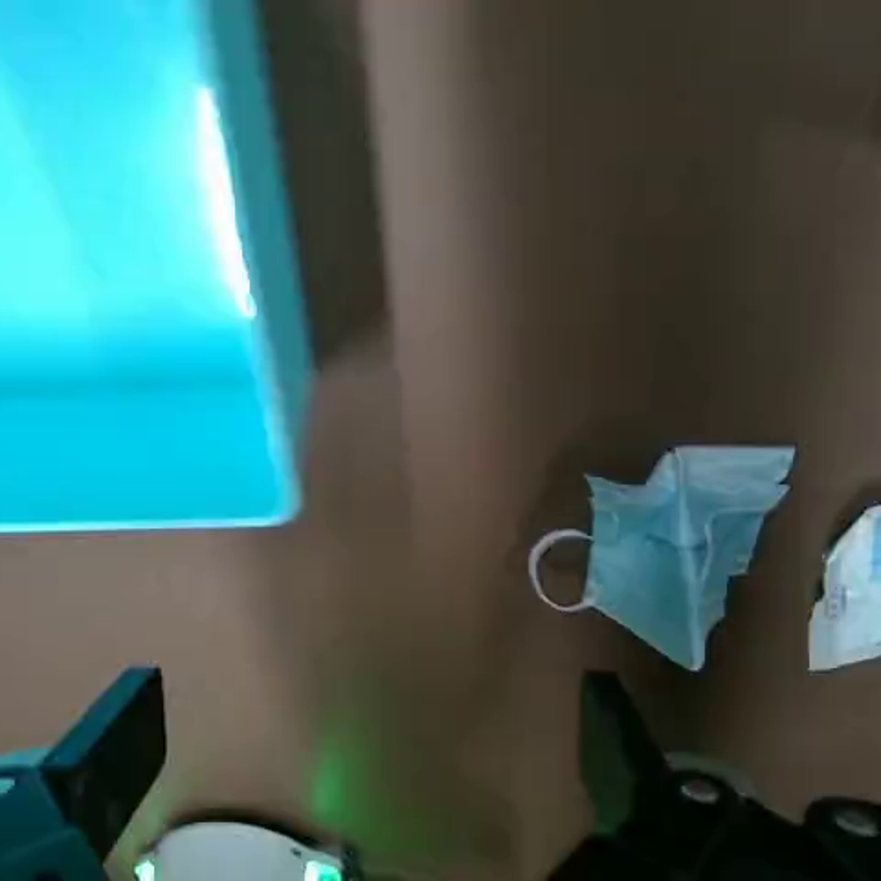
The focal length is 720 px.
Q: The bunchy light-blue used mask near (670, 540) — how far ahead of the fingertips along the approach axis? Answer in inches. Round it. Just the number.
A: 8
Q: Left of the end effector or right of it, where's the bunchy light-blue used mask near (670, 540)?
A: right
